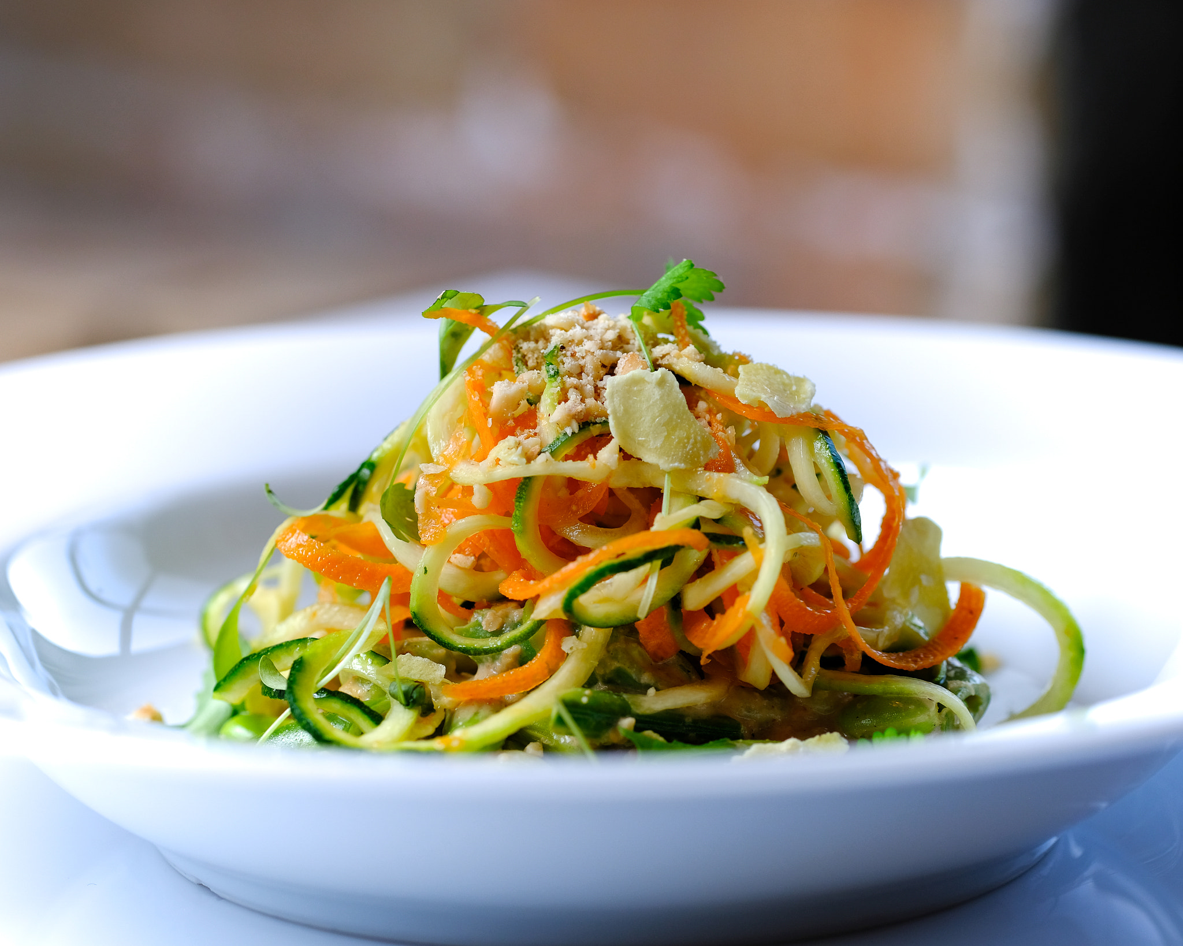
Q: Width across the cilantro sprig located at (674, 291), please. Report lengths in centimetres. A rough figure will do. Don't use digits.
A: One centimetre
Q: What is the depth value of the cilantro sprig located at (674, 291)? Report lengths in centimetres. A rough figure will do. Don't use digits.
A: Twenty-nine centimetres
Q: Along the viewing direction, how far away is the shredded carrot located at (600, 557)? Report lengths in centimetres. A rough figure will do. Don't use digits.
A: Twenty-seven centimetres
Q: If I'm looking through this camera, how far away is the orange carrot strand located at (519, 673)? Report lengths in centimetres. A rough figure will do. Don't use digits.
A: Twenty-seven centimetres
